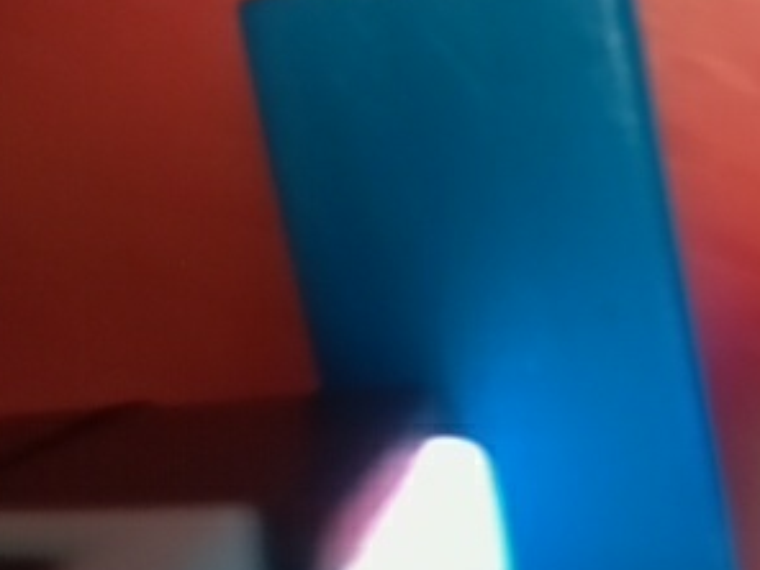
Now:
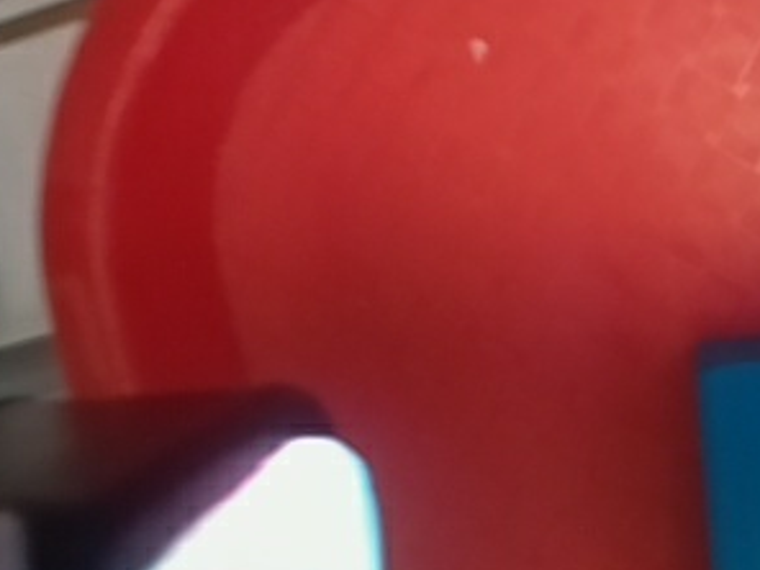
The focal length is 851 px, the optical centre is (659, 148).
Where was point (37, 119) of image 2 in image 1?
out of view
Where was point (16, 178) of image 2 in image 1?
out of view
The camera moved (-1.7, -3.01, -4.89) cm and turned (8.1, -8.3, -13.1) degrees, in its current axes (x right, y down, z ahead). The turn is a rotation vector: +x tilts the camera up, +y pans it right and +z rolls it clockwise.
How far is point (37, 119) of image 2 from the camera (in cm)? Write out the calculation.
In image 1: out of view, so can't triangulate
Depth ≈ 12.0 cm
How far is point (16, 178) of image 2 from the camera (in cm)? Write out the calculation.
In image 1: out of view, so can't triangulate
Depth ≈ 12.0 cm
